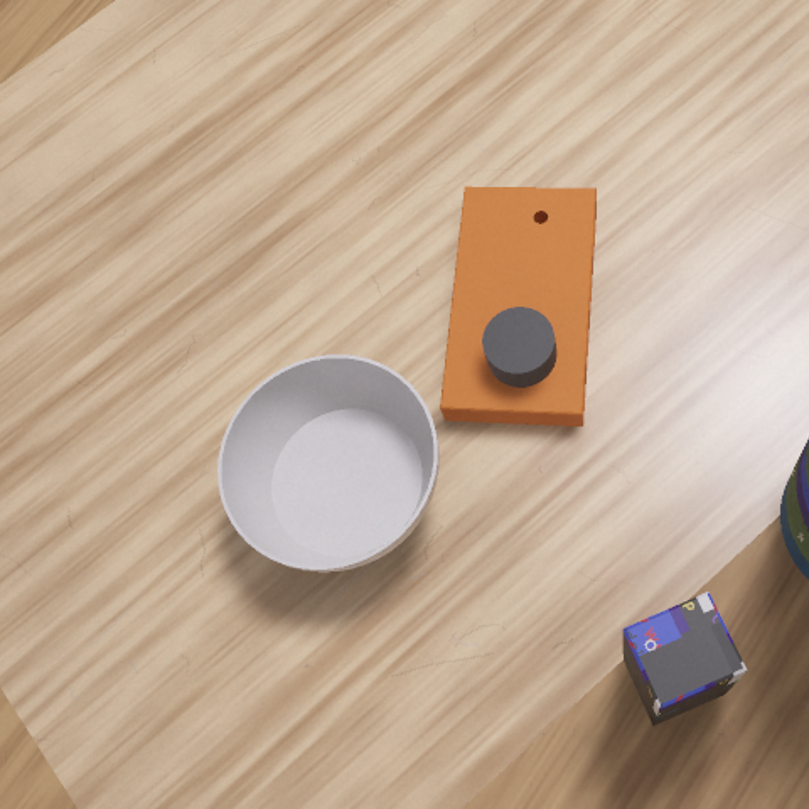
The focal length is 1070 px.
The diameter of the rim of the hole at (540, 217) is 0.5 cm.
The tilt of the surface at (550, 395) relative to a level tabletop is 0 degrees.
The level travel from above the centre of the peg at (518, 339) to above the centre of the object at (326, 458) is 7.4 cm.
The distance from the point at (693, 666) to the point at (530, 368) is 11.9 cm.
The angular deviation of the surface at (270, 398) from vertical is 12 degrees.
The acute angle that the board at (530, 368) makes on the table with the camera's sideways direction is 83 degrees.
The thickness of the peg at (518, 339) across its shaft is 2.4 cm.
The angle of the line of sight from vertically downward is 23 degrees.
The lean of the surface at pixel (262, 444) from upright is 24 degrees.
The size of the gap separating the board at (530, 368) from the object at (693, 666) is 7.8 cm.
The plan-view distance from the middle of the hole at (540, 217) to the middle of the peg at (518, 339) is 5.4 cm.
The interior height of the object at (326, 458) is 2.6 cm.
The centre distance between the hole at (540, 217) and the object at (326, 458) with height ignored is 11.8 cm.
